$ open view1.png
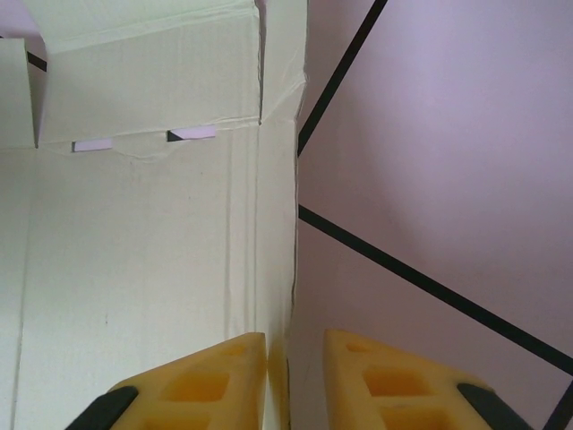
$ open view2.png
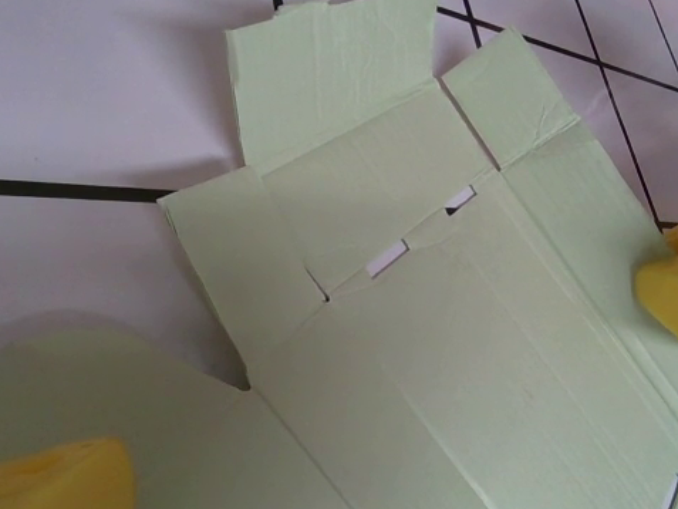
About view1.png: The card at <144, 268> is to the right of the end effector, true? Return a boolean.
false
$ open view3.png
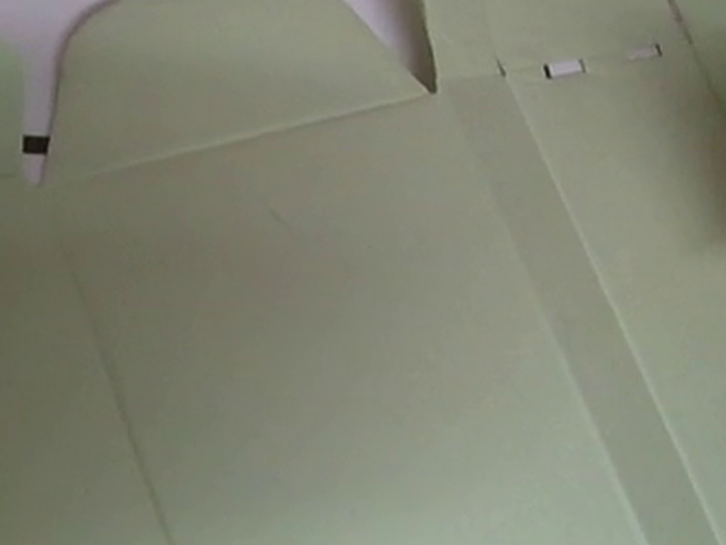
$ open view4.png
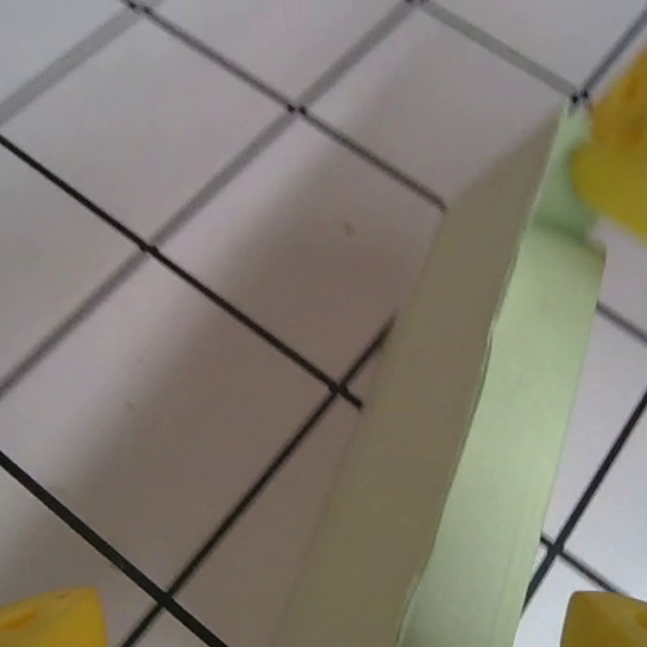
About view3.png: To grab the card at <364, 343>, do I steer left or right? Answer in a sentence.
To center on the card at <364, 343>, the arm must translate left.
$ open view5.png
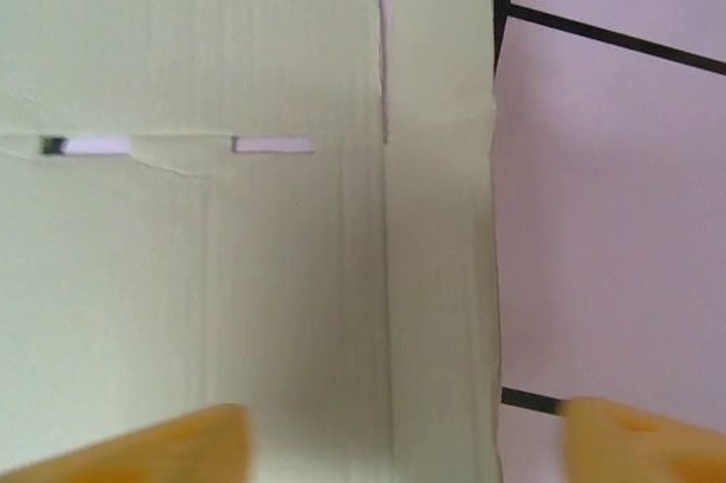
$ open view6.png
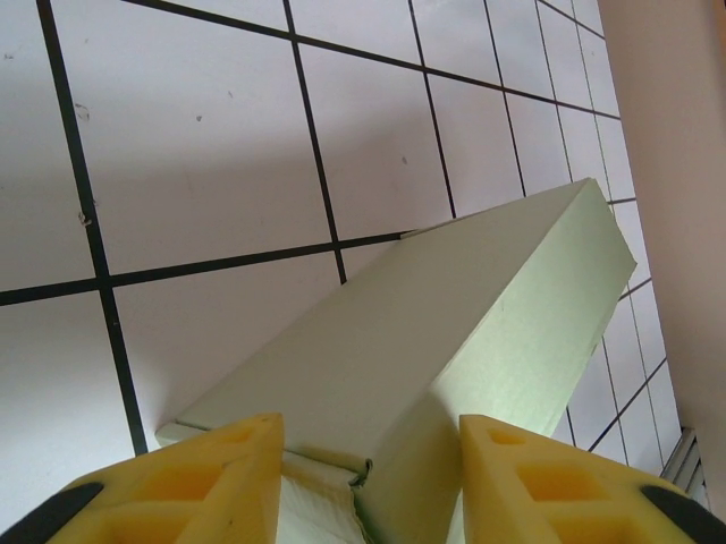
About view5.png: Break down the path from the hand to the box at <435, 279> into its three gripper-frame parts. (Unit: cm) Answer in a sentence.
Expressed in the hand's own frame, the displacement to the box at <435, 279> is 0.8 centimeters to the right, 0.0 centimeters up and 4.8 centimeters forward.
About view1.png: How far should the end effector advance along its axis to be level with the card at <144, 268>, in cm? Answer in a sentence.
The axial distance from the jaws to the card at <144, 268> is 4.0 centimeters.
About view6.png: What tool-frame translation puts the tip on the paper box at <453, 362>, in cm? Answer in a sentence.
The displacement from the fingertips to the paper box at <453, 362> in the end-effector frame is 1.8 centimeters to the right, 1.3 centimeters up and 0.8 centimeters forward.
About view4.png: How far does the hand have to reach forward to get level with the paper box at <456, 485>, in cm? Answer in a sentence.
Looking down the gripper's axis, the fingertips are behind the paper box at <456, 485> by 3.5 centimeters.
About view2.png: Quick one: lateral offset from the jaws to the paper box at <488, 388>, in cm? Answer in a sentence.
The side offset from the fingertips to the paper box at <488, 388> works out to 2.7 centimeters to the right.
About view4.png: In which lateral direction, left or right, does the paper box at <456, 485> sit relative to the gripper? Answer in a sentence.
Compared with the jaws, the paper box at <456, 485> is off to the right.
